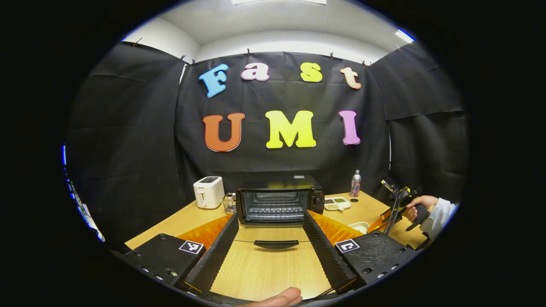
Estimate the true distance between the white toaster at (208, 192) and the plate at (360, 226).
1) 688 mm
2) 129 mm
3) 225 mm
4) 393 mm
1
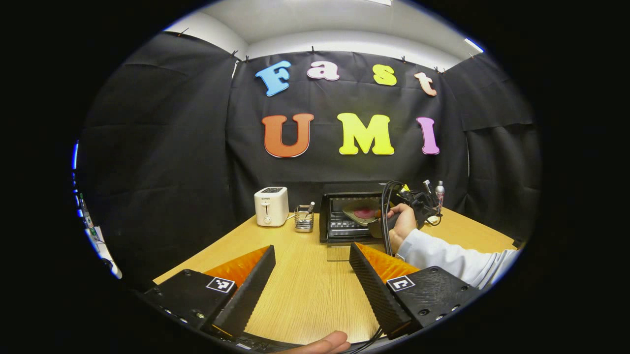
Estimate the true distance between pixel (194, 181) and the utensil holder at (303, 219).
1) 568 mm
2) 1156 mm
1
